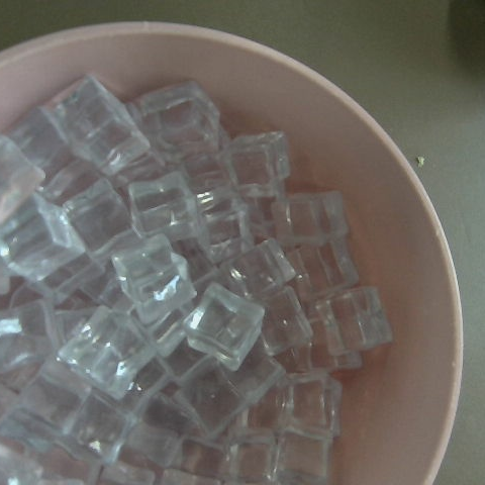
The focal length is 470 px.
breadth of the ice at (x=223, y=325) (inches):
1.1
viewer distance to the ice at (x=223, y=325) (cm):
18.1
